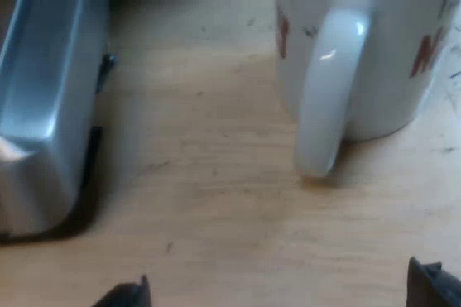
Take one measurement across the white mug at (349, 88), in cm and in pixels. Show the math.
Actual span ≈ 7.4 cm
Opposite edges: (278, 88), (428, 88)
Span in pixels = 428 - 278 = 150 px
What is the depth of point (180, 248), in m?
0.23
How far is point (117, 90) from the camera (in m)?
0.28
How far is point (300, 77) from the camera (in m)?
0.23
